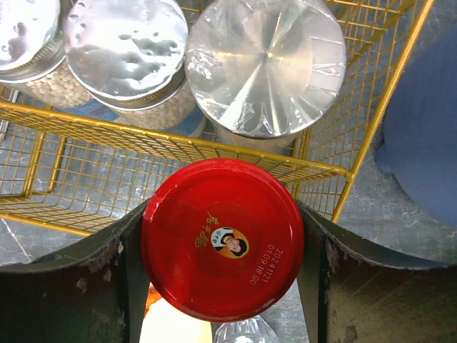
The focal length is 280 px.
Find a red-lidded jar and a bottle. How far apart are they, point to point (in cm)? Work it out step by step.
Red-lidded jar: pixel (223, 234), depth ≈ 11.2 cm
Bottle: pixel (253, 330), depth ≈ 29.5 cm
Gap across the image ≈ 14.7 cm
Depth gap = 29.5 − 11.2 = 18.3 cm
Total distance = √(gap across the image² + depth gap²) = √(14.7² + 18.3²) = 23.5 cm
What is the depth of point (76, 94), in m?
0.154
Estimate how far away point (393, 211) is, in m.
0.303
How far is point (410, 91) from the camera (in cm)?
23.4
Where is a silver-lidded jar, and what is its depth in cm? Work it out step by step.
Position in the image: (265, 60)
Opposite edges: (187, 76), (343, 76)
Size in pixels = 343 − 187 = 156 px
True size ≈ 6.5 cm
Depth = focal length × true size ÷ size in pixels = 280 × 6.5 ÷ 156 = 11.7 cm
